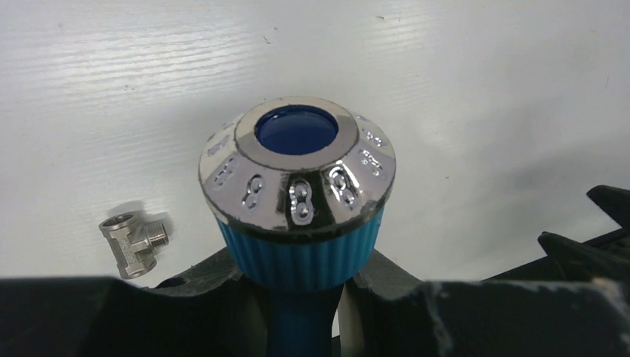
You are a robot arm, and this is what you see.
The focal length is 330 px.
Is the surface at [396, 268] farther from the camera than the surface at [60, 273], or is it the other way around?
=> the surface at [60, 273]
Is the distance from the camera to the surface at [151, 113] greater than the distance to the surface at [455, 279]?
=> no
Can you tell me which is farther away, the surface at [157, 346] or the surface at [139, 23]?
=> the surface at [139, 23]
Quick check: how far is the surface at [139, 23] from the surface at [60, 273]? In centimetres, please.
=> 19.1 centimetres
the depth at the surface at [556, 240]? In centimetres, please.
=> 22.9 centimetres
